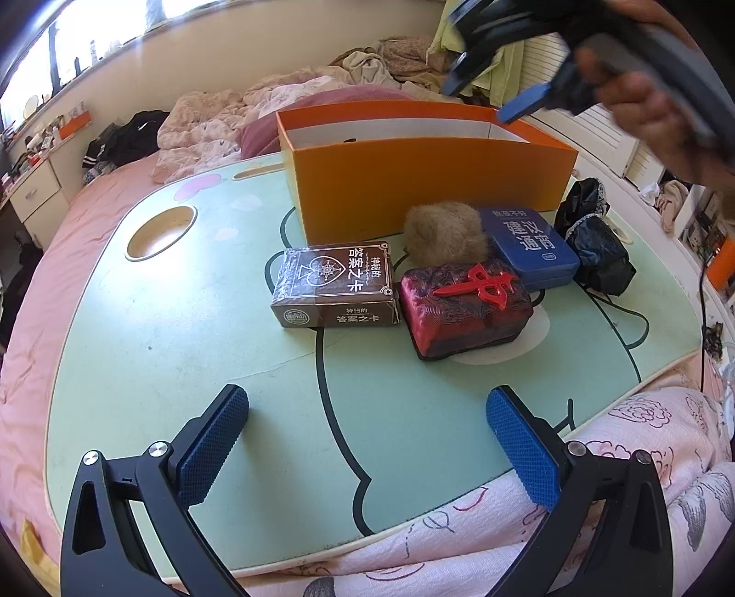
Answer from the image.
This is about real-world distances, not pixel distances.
Distance between the spot at pixel (315, 462) and the spot at pixel (310, 161) please
Roughly is fine.
5 inches
Would you say the spot at pixel (125, 392) sits under 9.4 inches away from the camera?
Yep
Say the depth of the spot at pixel (438, 496). Roughly is fine.
3 inches
distance the spot at pixel (125, 392) and the spot at pixel (456, 128)
Roughly is fine.
13 inches
How distant is the spot at pixel (438, 496) from the spot at pixel (475, 202)? Roughly is fine.
7 inches
How far away from the viewer does the spot at pixel (456, 128) sit? Roughly is fine.
8 inches
Range to the spot at pixel (475, 202)? Roughly is fine.
6 inches
